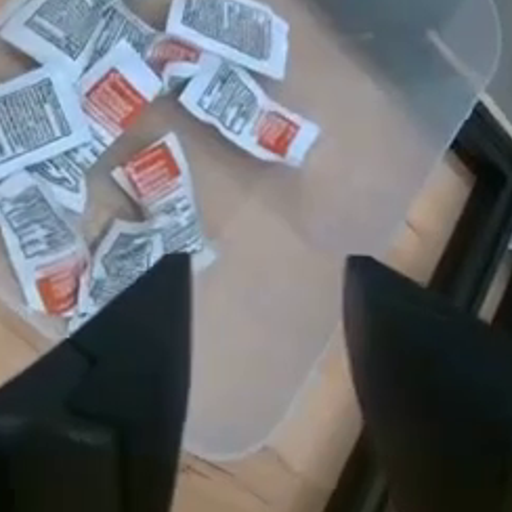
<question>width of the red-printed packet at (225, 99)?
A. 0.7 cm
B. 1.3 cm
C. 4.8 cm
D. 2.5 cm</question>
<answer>D</answer>
